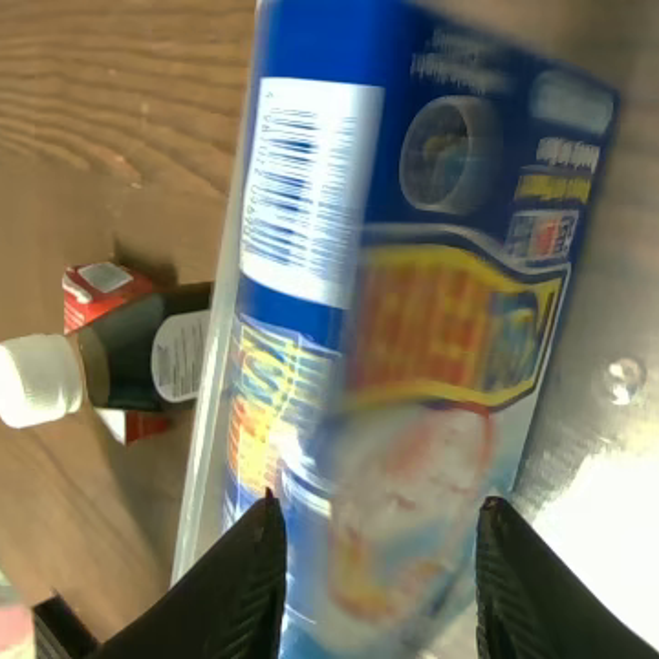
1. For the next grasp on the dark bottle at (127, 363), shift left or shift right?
Left, no doubt.
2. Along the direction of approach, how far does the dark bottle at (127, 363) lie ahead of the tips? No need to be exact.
12 cm more.
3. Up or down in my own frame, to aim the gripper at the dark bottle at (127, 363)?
The gripper should go down.
